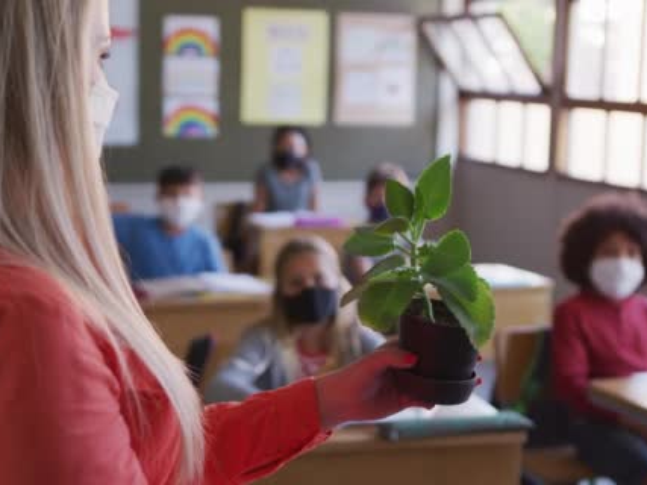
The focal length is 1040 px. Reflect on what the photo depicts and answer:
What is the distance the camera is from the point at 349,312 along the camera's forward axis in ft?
11.3

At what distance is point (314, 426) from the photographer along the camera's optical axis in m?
1.21

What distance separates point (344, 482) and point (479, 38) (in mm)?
6060

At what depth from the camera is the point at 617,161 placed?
6.59m

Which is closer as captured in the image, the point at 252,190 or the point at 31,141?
the point at 31,141

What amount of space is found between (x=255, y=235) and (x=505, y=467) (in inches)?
156

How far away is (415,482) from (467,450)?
16 cm

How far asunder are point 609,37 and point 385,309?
5.89 metres

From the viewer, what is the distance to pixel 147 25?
790 centimetres

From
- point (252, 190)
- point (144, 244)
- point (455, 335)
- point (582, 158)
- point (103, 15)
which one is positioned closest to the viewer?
point (103, 15)

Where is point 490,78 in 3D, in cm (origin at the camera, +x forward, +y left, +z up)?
(830, -133, 131)

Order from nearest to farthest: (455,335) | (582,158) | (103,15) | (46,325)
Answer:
(46,325) < (103,15) < (455,335) < (582,158)

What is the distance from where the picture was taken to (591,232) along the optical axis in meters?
3.92

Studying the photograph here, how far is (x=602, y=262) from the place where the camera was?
381 cm

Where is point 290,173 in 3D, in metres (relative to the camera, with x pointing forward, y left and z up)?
(7.68, 0.25, 0.51)

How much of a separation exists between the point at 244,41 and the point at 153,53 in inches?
28.6

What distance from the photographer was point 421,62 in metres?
8.77

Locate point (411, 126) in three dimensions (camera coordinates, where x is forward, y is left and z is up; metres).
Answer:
(8.82, -0.74, 0.98)

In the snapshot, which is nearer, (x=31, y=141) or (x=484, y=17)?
(x=31, y=141)

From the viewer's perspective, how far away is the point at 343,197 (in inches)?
339

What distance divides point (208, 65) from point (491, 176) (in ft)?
7.84

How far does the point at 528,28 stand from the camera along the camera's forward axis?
7.61 meters

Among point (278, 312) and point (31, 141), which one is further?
point (278, 312)
